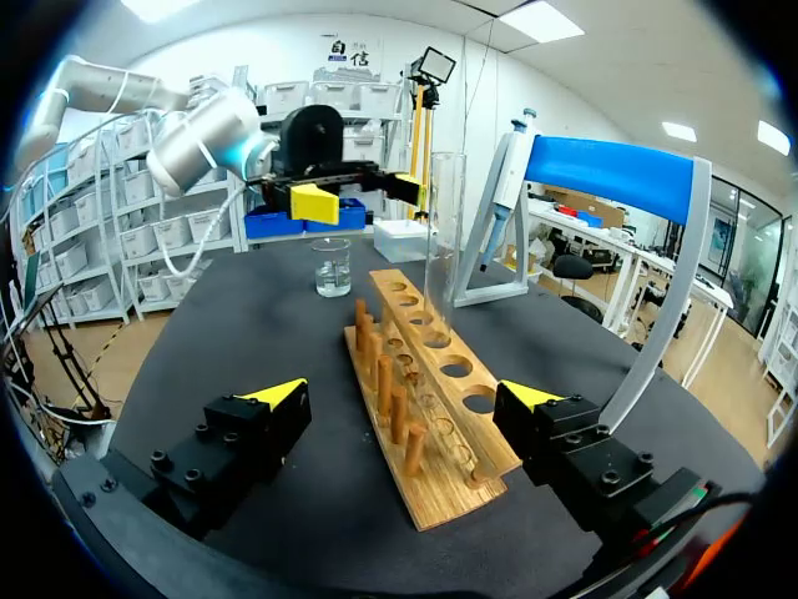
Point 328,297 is 0.0 inches above the tabletop.
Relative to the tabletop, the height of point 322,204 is 6.8 inches.
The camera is 7.8 inches above the tabletop.
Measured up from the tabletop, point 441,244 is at 6.1 inches.
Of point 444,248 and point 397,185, point 444,248 is lower.
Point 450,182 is 7.6 inches above the tabletop.
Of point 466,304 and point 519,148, point 519,148 is higher.
